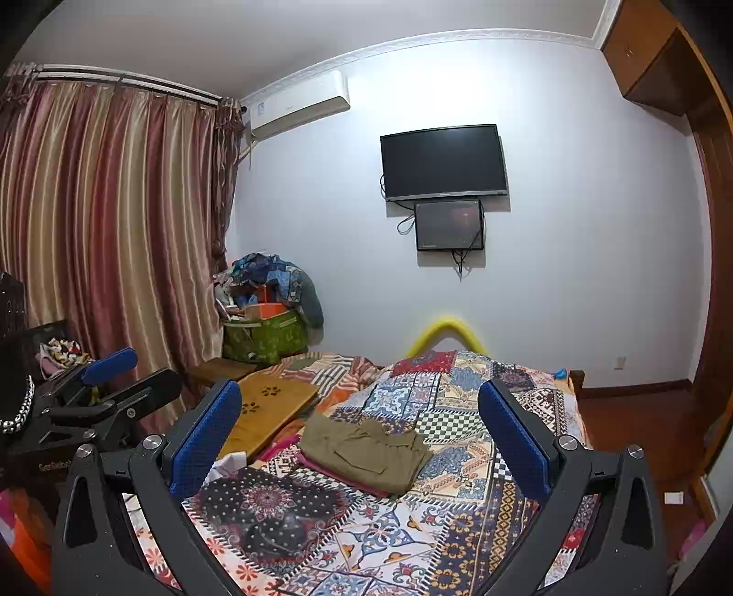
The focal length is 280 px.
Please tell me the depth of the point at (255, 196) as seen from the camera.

Close to 2122 mm.

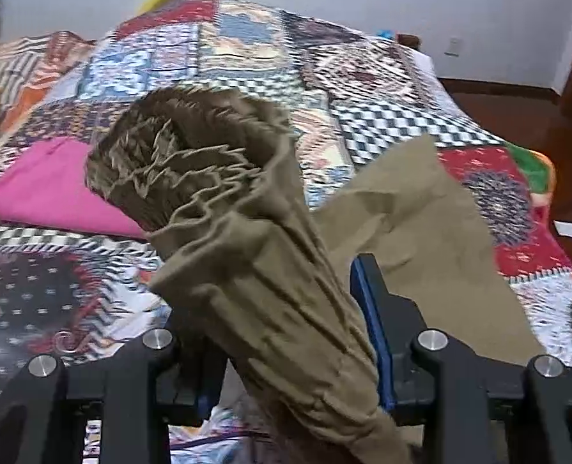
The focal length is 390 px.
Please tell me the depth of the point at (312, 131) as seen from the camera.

Close to 456 mm.

